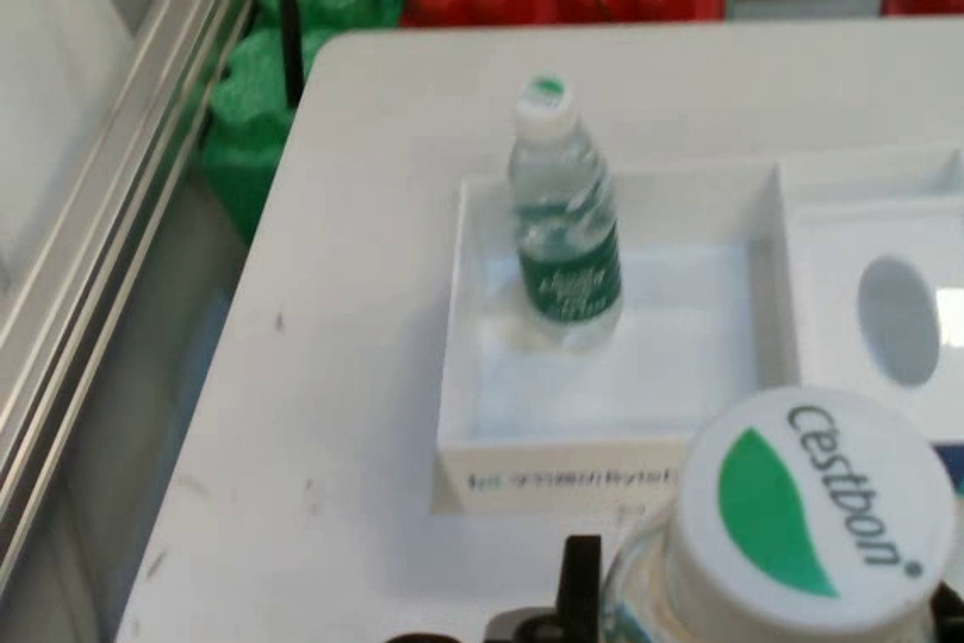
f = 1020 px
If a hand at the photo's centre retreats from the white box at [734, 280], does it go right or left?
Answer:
left
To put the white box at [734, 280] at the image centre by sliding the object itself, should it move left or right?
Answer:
left
